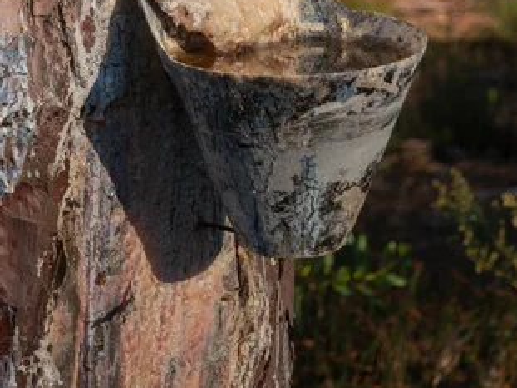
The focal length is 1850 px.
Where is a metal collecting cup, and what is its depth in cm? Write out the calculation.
Pixel: (296, 125)
Opposite edges: (233, 228), (373, 15)
Size in pixels = √((373 - 233)² + (228 - 15)²) = 255 px
Physical size ≈ 13.0 cm
Distance = focal length × physical size / size in pixels = 1850 × 13.0 / 255 = 94.3 cm
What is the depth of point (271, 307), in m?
1.092
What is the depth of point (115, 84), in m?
0.981
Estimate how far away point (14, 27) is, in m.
0.969
